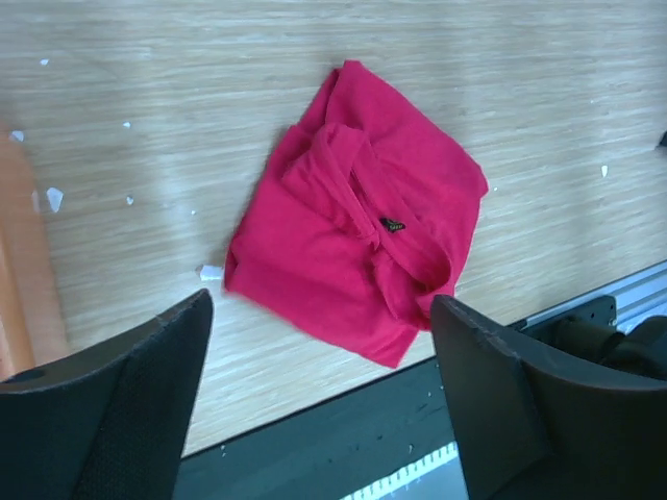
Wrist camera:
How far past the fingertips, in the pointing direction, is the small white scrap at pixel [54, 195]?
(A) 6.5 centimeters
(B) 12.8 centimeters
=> B
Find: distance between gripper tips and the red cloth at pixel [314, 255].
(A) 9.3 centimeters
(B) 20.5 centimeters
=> B
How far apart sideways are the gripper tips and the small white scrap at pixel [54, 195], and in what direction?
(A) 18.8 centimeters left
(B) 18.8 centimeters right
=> A
